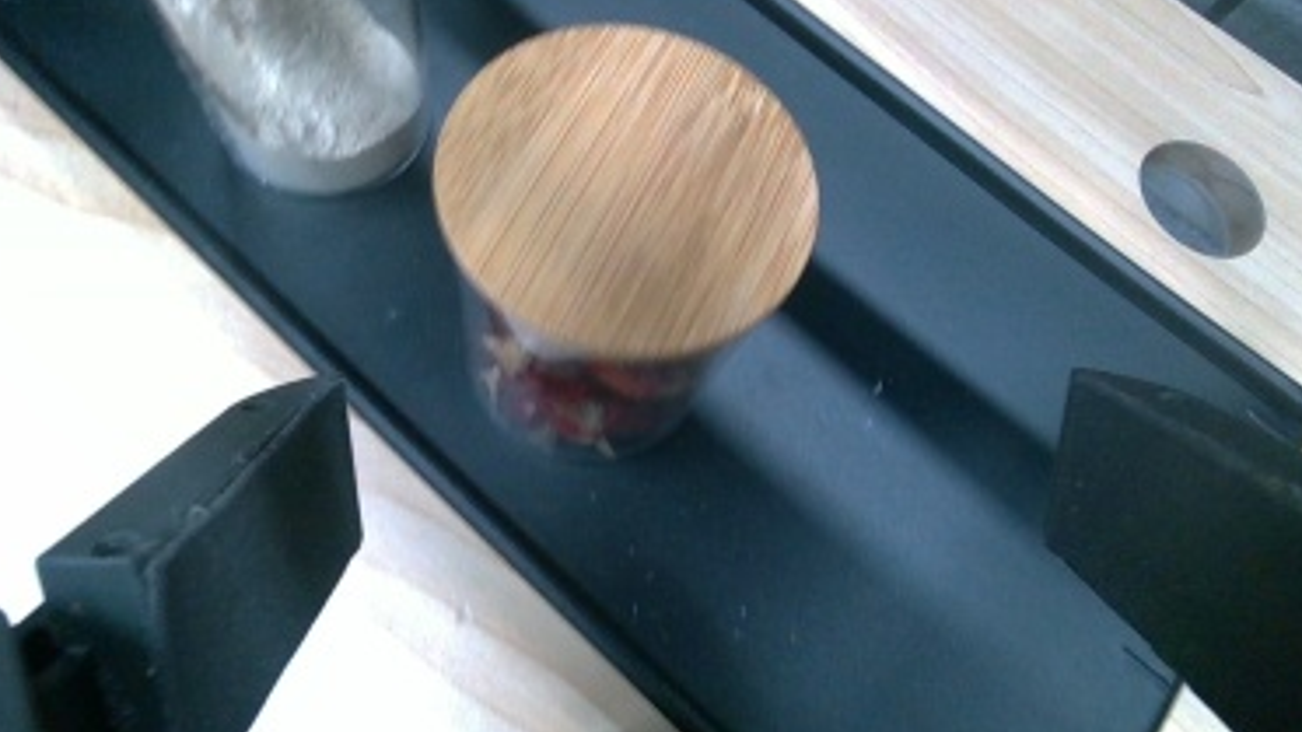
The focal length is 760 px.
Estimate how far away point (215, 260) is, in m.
0.20
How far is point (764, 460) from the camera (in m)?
0.21
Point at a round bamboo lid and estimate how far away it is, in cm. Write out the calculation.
Pixel: (624, 187)
Edges: (435, 192), (817, 192)
Size in the image = 817 - 435 = 382 px
Physical size: about 6.7 cm
Distance = focal length * physical size / size in the image = 760 * 6.7 / 382 = 13.3 cm
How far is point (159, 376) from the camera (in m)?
0.21
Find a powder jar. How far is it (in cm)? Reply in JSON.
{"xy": [292, 47], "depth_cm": 16.6}
